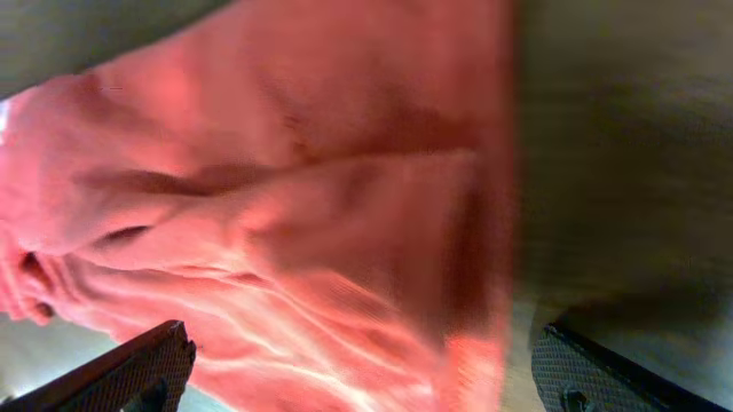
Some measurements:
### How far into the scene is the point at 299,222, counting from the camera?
12.2 cm.

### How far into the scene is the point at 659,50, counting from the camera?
7.1 cm.

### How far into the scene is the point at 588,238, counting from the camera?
8.5 cm.

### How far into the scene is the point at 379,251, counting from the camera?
11.1 cm.

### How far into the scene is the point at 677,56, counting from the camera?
6.9 cm.

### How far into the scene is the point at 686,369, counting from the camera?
8.1 cm.

